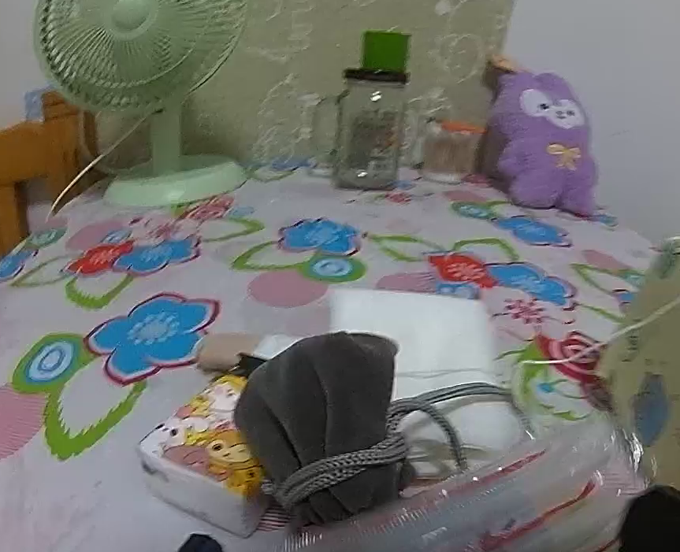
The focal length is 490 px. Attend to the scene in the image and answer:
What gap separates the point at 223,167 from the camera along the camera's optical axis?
0.561 m

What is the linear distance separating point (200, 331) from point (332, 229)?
0.604ft

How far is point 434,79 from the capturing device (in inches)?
25.04

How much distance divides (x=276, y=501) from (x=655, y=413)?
0.549 feet

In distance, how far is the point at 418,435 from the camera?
0.490 feet

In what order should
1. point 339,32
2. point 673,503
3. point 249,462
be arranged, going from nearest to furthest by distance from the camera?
point 673,503 < point 249,462 < point 339,32

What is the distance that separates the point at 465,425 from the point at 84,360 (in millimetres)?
215

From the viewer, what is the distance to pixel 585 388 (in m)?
0.239

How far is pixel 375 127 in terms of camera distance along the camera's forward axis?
20.63 inches

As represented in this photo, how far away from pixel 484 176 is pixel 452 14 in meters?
0.247

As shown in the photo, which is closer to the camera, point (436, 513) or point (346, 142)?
point (436, 513)

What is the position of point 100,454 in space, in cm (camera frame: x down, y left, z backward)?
(7.2, 11.0, -18.8)

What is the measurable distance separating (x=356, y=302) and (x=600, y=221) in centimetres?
47.1

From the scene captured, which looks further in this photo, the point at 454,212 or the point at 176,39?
the point at 454,212

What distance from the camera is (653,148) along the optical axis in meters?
0.673

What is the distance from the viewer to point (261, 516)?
159mm

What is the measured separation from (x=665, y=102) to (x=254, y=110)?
0.631 meters

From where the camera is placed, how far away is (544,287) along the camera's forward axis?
0.352 metres

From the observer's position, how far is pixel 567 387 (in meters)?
0.240

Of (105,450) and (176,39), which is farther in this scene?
(176,39)

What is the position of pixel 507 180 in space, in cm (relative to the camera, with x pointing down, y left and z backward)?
(-13.1, -21.0, -59.8)

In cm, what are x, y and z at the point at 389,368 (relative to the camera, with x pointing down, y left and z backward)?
(2.6, -1.4, -13.7)

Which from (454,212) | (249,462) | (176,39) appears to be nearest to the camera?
(249,462)
